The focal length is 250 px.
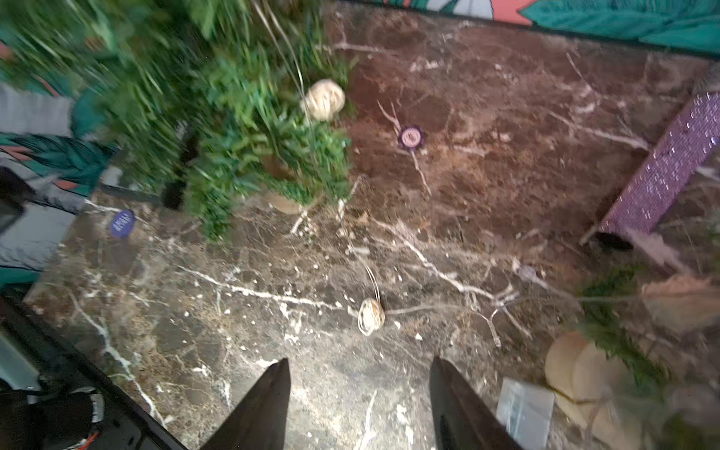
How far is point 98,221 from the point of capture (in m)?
0.461

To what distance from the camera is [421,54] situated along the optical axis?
0.409 metres

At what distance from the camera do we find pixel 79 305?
424mm

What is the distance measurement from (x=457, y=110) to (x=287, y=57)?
0.946 feet

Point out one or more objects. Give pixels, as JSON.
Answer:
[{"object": "string light", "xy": [323, 99]}]

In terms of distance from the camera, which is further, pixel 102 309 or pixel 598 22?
pixel 102 309

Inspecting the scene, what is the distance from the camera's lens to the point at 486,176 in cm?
34.2

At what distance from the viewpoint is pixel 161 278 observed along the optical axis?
405mm

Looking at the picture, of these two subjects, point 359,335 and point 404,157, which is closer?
point 359,335

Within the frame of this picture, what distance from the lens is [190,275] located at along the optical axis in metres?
0.395

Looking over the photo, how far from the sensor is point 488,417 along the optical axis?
67 mm

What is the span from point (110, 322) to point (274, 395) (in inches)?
19.76

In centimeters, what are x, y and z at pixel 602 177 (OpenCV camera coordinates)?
(30.7, -6.2, 31.3)

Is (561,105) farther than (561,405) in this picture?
Yes

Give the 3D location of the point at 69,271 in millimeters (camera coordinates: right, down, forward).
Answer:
(-511, 66, 446)

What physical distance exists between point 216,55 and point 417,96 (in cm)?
31.8

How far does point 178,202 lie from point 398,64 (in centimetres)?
42.8

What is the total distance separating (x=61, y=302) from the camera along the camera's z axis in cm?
43.3
